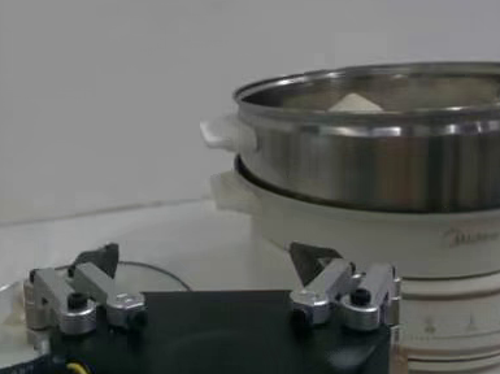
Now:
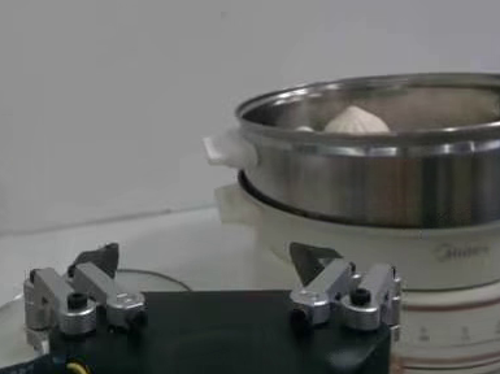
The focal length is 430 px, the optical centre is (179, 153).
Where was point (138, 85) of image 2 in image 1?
[131, 72]
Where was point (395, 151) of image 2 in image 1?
[399, 131]
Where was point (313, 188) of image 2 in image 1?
[315, 172]
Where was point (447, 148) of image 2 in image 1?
[453, 129]
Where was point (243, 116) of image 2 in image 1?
[242, 99]
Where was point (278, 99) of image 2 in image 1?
[278, 86]
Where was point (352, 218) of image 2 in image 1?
[355, 203]
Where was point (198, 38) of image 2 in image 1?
[193, 25]
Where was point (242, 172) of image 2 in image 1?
[238, 158]
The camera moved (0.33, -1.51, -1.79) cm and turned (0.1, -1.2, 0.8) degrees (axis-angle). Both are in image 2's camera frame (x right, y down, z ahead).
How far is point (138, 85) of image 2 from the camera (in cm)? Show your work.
Same point in image 1: (131, 72)
Lens distortion: small
Without the rotation = (131, 72) rotated by (-0.1, 1.2, -0.8) degrees = (139, 74)
Disparity in y = 74 - 85 = -11 px
Pixels from centre = 74 - 153 = -79 px
Depth = (focal length · move down - pixels from centre · move ahead) / disparity = (430 · (-1.51) - (-79) · (-1.79)) / (-11) = (-649.3 - 141.41) / (-11) = -790.71 / (-11) = 71.9 cm
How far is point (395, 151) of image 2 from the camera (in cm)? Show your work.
Same point in image 1: (399, 131)
Lens distortion: small
Without the rotation = (399, 131) rotated by (-0.1, 1.2, -0.8) degrees = (410, 128)
Disparity in y = 128 - 151 = -23 px
Pixels from centre = 128 - 153 = -25 px
Depth = (focal length · move down - pixels from centre · move ahead) / disparity = (430 · (-1.51) - (-25) · (-1.79)) / (-23) = (-649.3 - 44.75) / (-23) = -694.05 / (-23) = 30.2 cm
